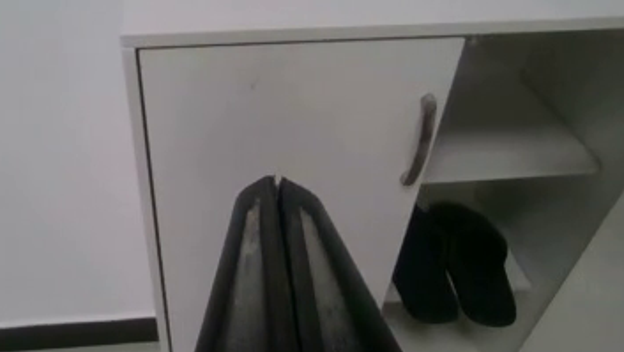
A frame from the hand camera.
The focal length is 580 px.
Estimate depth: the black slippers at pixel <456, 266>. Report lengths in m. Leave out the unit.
0.814
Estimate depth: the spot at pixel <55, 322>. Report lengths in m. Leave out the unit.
0.976
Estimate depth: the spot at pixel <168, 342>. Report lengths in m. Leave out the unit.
0.594
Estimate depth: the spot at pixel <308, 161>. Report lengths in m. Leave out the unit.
0.479
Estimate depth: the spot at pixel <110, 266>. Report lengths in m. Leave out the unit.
0.916
